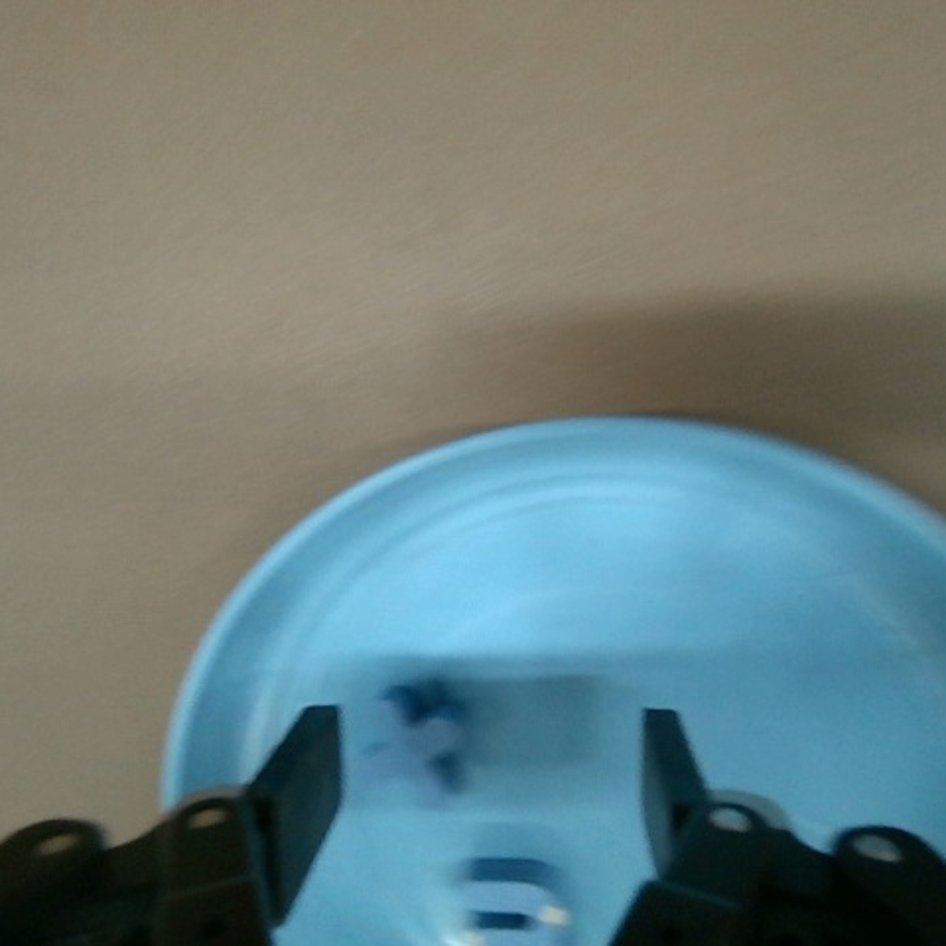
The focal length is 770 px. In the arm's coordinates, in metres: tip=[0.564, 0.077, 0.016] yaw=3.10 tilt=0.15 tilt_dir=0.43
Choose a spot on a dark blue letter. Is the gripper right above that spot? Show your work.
Dark blue letter: at (424, 720)
Where the gripper would land: (501, 733)
Gap right in the picture ≈ -0.017 m
Gap up in the picture ≈ 0.005 m
Picture right, in the arm's axes = (cos(yaw), sin(yaw)) = (cos(3.10), sin(3.10)) = (-0.999, 0.042)
Picture up, in the arm's axes = (-sin(yaw), cos(yaw)) = (-0.042, -0.999)
Move = gap right * picture right + gap up * picture up = -0.017 * (-0.999, 0.042) + 0.005 * (-0.042, -0.999) = (0.017, -0.006) m
New position = tip + move = (0.564, 0.077) + (0.017, -0.006) = (0.581, 0.071) m
Distance to move = sqrt(0.017^2 + (-0.006)^2) = 0.018 m
Lined up (within 0.02 m)? 0.018 < 0.02, so yes
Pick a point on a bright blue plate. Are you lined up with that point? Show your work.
Bright blue plate: at (846, 613)
Where the gripper would land: (501, 733)
Gap right in the picture ≈ 0.077 m
Gap up in the picture ≈ 0.032 m
Picture right, in the arm's axes = (cos(yaw), sin(yaw)) = (cos(3.10), sin(3.10)) = (-0.999, 0.042)
Picture up, in the arm's axes = (-sin(yaw), cos(yaw)) = (-0.042, -0.999)
Move = gap right * picture right + gap up * picture up = 0.077 * (-0.999, 0.042) + 0.032 * (-0.042, -0.999) = (-0.078, -0.029) m
New position = tip + move = (0.564, 0.077) + (-0.078, -0.029) = (0.486, 0.048) m
Distance to move = sqrt((-0.078)^2 + (-0.029)^2) = 0.083 m
Lined up (within 0.02 m)? 0.083 >= 0.02, so no
